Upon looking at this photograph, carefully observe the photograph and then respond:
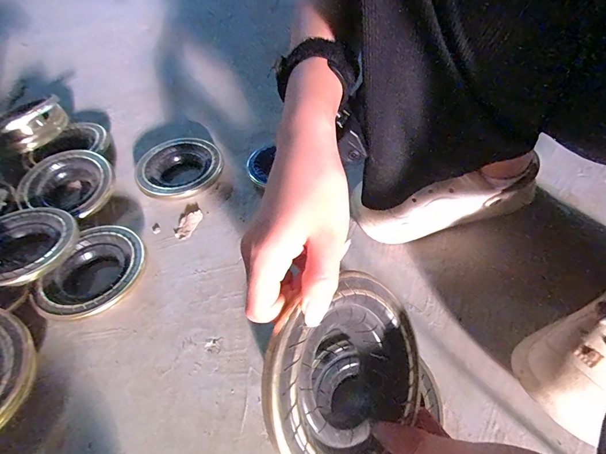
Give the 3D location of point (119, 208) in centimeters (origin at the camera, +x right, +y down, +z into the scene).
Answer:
(-26.2, -2.7, 49.2)

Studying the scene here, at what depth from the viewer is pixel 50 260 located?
0.40 m

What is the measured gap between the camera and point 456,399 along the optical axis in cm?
32.3

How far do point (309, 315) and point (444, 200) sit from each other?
286 mm

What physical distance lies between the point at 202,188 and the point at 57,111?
0.31 metres

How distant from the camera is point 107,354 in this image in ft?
1.21

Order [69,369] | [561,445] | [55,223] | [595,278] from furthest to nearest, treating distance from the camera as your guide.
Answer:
[55,223], [595,278], [69,369], [561,445]

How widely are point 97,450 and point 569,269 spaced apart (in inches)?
20.90

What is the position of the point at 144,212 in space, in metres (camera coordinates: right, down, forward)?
(-0.225, -0.020, 0.489)

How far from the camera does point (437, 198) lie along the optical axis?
1.341 feet

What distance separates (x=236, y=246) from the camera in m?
0.44

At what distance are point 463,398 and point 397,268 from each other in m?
0.15

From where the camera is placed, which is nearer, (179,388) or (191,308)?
(179,388)

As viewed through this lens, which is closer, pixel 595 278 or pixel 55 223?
pixel 595 278

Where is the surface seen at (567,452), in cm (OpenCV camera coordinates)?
(22.7, 19.3, 29.5)

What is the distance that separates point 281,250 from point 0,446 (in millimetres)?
343

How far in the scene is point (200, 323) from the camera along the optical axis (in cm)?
38.4

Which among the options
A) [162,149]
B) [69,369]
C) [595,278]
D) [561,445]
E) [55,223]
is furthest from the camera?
[162,149]

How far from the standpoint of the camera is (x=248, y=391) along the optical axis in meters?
0.34

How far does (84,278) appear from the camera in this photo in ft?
1.35

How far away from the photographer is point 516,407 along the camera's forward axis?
319 millimetres

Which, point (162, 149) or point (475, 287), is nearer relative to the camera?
point (475, 287)

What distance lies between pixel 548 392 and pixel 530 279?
150 mm
